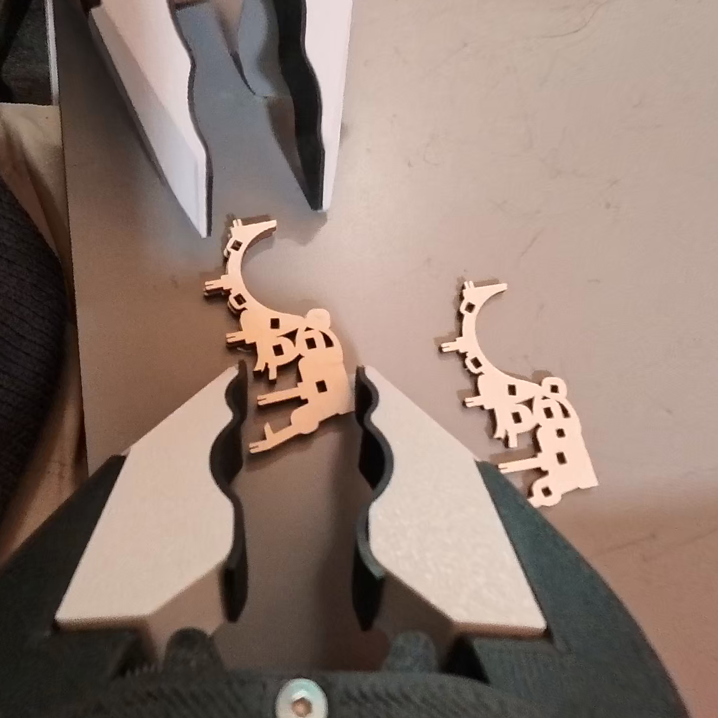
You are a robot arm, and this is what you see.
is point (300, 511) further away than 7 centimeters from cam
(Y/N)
Y

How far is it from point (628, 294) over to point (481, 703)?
Around 18.2 centimeters.

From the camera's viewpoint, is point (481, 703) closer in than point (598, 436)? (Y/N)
Y

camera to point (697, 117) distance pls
That's 23.5 centimeters.

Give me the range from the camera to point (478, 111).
21.7 centimeters or so.

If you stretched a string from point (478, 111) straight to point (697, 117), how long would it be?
The distance is about 10.2 centimeters.

